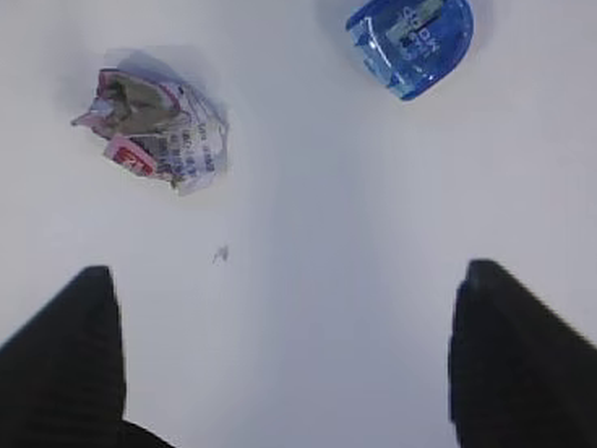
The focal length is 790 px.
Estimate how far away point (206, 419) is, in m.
0.330
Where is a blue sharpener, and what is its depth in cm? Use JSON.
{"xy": [414, 33], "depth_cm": 27.0}
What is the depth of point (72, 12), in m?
0.309
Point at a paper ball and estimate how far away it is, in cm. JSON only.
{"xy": [153, 127], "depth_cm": 29.0}
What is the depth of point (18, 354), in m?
0.090
